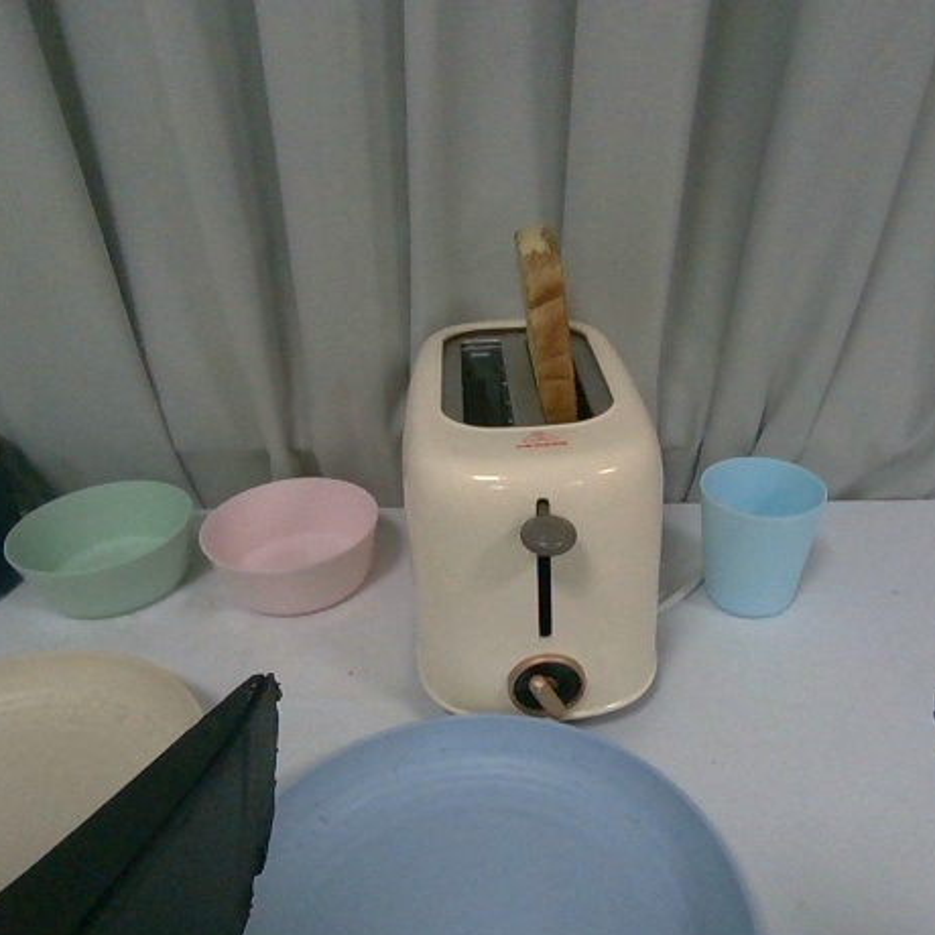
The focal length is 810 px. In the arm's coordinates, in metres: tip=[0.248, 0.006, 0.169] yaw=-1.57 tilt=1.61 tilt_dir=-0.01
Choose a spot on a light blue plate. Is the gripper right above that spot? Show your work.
Light blue plate: at (476, 844)
Spot straight below the gripper: below the picture
Gap right in the picture ~ -0.031 m
Gap up in the picture ~ 0.181 m
Picture right, in the arm's axes = (cos(yaw), sin(yaw)) = (cos(-1.57), sin(-1.57)) = (0.001, -1.000)
Picture up, in the arm's axes = (-sin(yaw), cos(yaw)) = (1.000, 0.001)
Move = gap right * picture right + gap up * picture up = -0.031 * (0.001, -1.000) + 0.181 * (1.000, 0.001) = (0.181, 0.031) m
New position = tip + move = (0.248, 0.006) + (0.181, 0.031) = (0.429, 0.037) m
Distance to move = sqrt(0.181**2 + 0.031**2) = 0.184 m
Lined up (within 0.02 m)? 0.184 >= 0.02, so no
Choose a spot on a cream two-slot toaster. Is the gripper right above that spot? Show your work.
Cream two-slot toaster: at (535, 519)
Spot straight below the gripper: below the picture
Gap right in the picture ~ 0.000 m
Gap up in the picture ~ 0.235 m
Picture right, in the arm's axes = (cos(yaw), sin(yaw)) = (cos(-1.57), sin(-1.57)) = (0.001, -1.000)
Picture up, in the arm's axes = (-sin(yaw), cos(yaw)) = (1.000, 0.001)
Move = gap right * picture right + gap up * picture up = 0.000 * (0.001, -1.000) + 0.235 * (1.000, 0.001) = (0.235, 0.000) m
New position = tip + move = (0.248, 0.006) + (0.235, 0.000) = (0.483, 0.006) m
Distance to move = sqrt(0.235**2 + 0.000**2) = 0.235 m
Lined up (within 0.02 m)? 0.235 >= 0.02, so no
